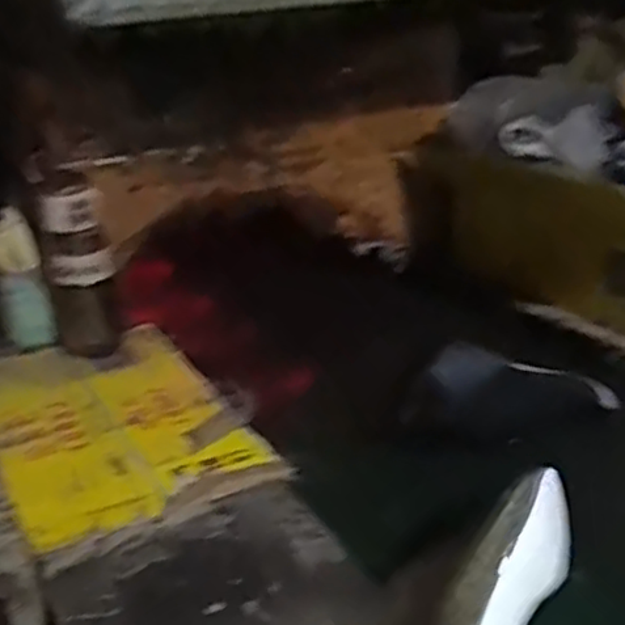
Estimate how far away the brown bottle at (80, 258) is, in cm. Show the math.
Opposite edges: (65, 179), (105, 357)
Real size ~ 22.3 cm
Apparent size = sqrt((105 - 65)**2 + (357 - 179)**2) = 182 px
Focal length ~ 810 px
Distance = focal length * real size / apparent size = 810 * 22.3 / 182 = 99.2 cm
